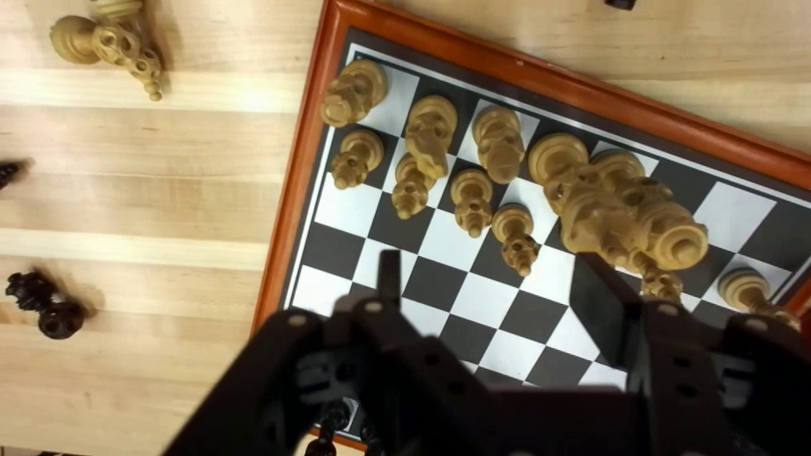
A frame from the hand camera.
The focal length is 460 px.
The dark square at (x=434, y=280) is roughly 3.8 centimetres across.
